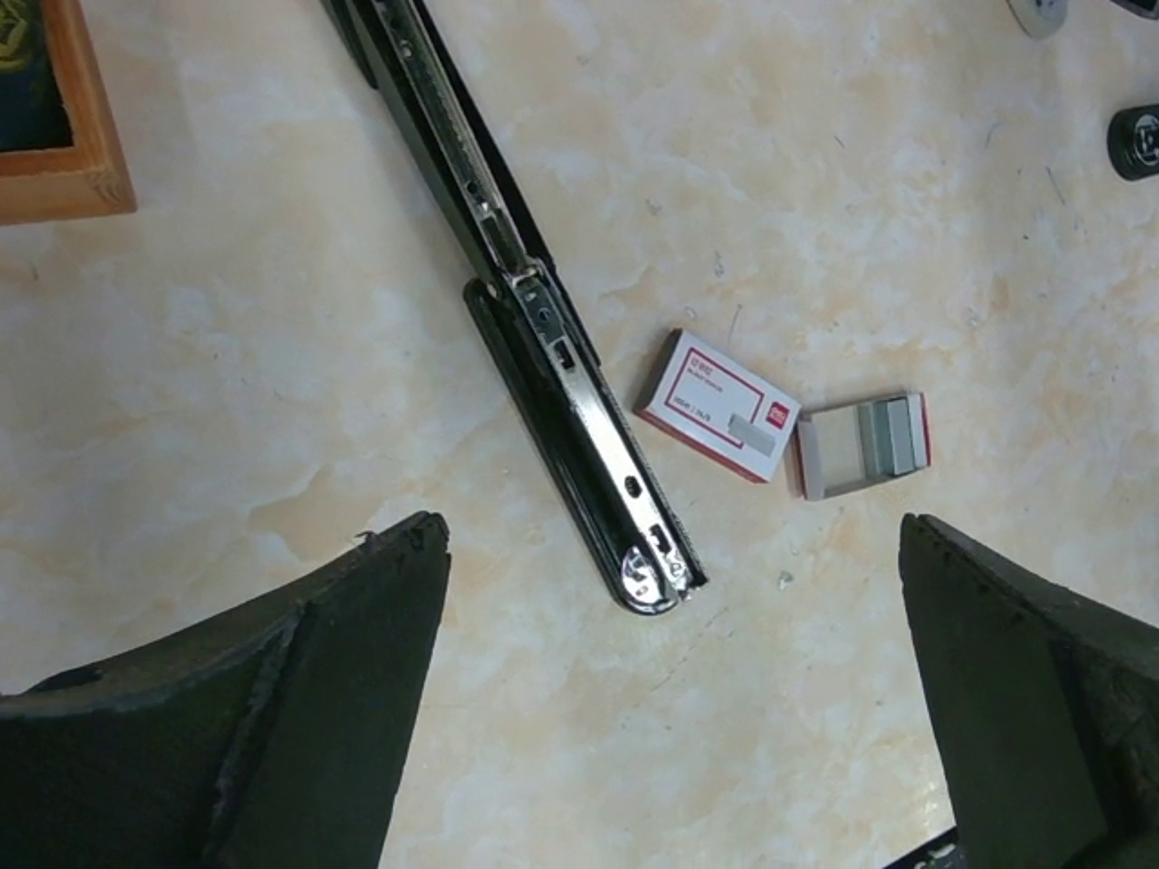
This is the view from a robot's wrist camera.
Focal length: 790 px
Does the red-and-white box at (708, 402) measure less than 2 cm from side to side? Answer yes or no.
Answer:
No
